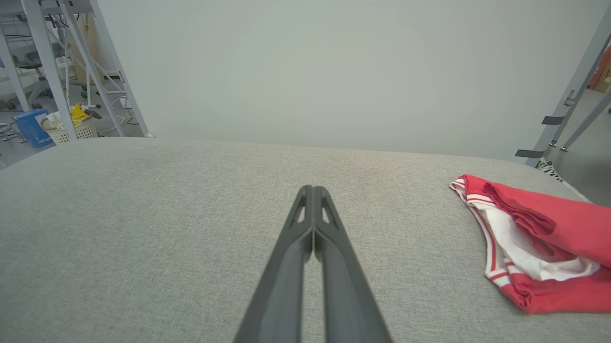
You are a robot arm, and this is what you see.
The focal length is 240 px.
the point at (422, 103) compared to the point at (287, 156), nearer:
The point at (287, 156).
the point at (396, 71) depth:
54.7 cm.
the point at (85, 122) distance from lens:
128.6 cm.
